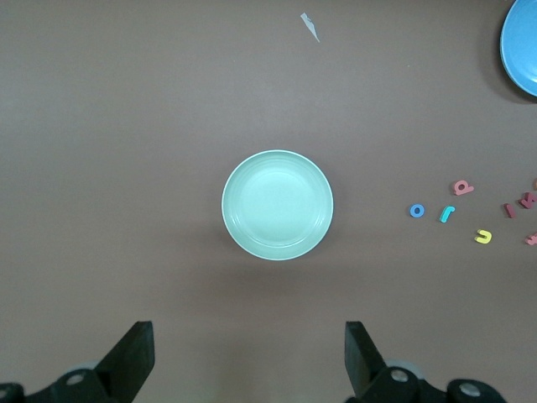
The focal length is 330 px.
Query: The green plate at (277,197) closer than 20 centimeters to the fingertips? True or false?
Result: False.
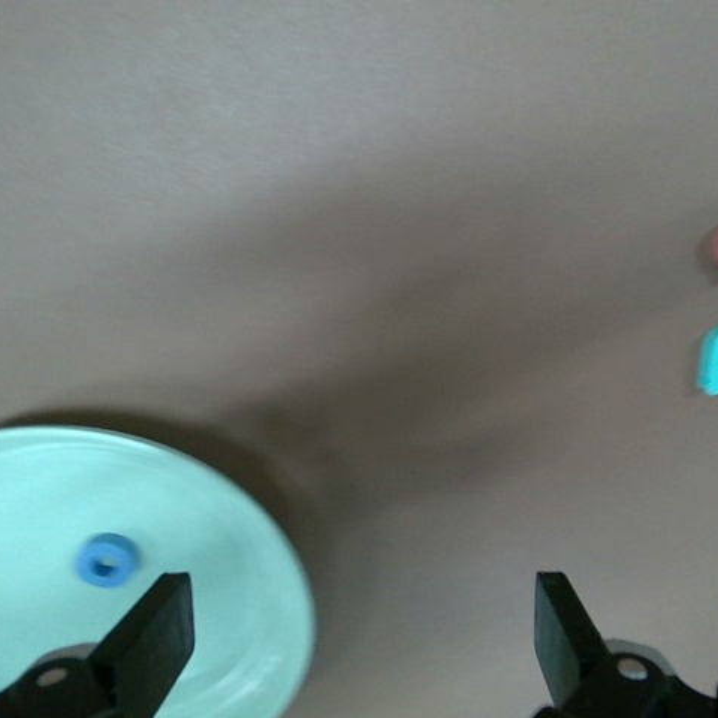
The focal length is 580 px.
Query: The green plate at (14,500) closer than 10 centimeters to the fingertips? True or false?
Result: False.
